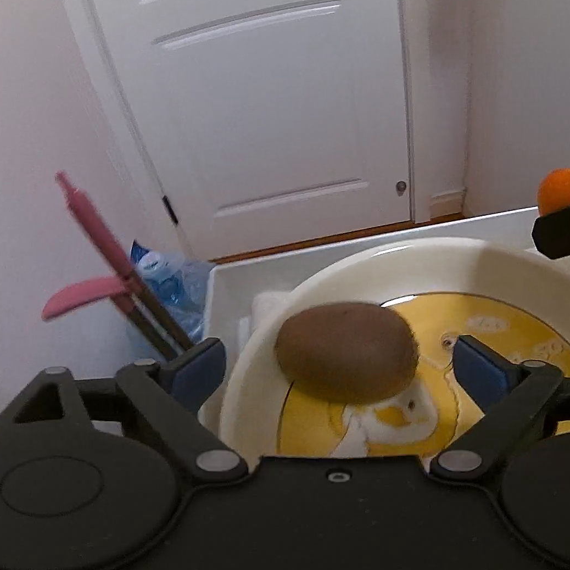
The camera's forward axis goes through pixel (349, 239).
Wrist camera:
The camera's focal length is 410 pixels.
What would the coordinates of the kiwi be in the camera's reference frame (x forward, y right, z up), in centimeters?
[17.6, 0.7, -4.6]

